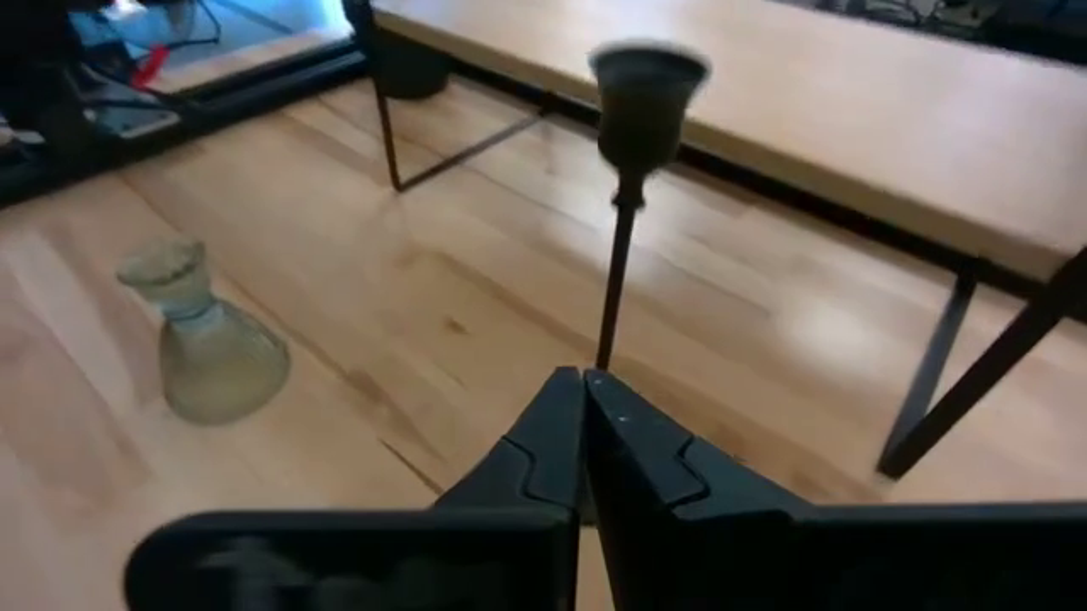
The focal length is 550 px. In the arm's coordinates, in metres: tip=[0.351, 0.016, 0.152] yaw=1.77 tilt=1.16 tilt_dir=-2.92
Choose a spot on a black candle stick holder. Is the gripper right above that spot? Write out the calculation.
Black candle stick holder: pixel (651, 75)
Where the gripper would land: below the picture
Gap right in the picture ≈ 0.019 m
Gap up in the picture ≈ 0.081 m
Picture right, in the arm's axes = (cos(yaw), sin(yaw)) = (cos(1.77), sin(1.77)) = (-0.198, 0.980)
Picture up, in the arm's axes = (-sin(yaw), cos(yaw)) = (-0.980, -0.198)
Move = gap right · picture right + gap up · picture up = 0.019 · (-0.198, 0.980) + 0.081 · (-0.980, -0.198) = (-0.083, 0.003) m
Target = tip + move = (0.351, 0.016) + (-0.083, 0.003) = (0.268, 0.019) m
Distance to move = √((-0.083)² + 0.003²) = 0.083 m
Lined up (within 0.02 m)? 0.083 ≥ 0.02, so no
